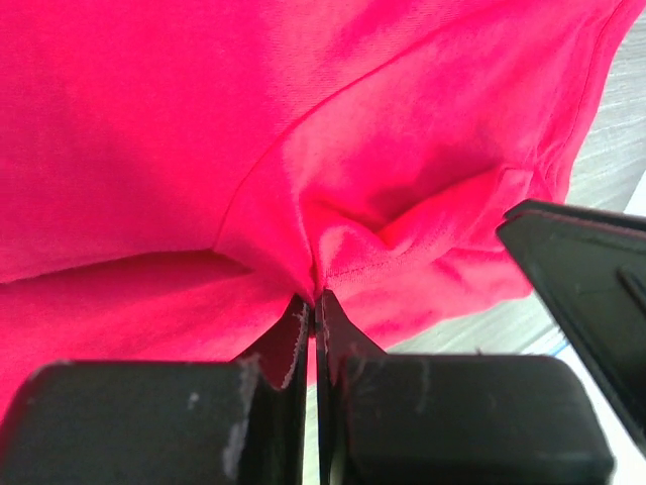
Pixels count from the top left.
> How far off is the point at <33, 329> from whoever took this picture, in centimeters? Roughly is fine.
Around 10 centimeters.
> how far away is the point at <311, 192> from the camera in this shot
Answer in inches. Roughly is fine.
About 5 inches from the camera.
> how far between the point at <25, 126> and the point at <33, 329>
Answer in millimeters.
Estimated: 51 millimeters.
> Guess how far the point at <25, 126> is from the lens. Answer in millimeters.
The depth is 80 millimeters.
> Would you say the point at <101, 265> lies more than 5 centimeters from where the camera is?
yes
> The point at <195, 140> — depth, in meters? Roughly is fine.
That's 0.10 meters.
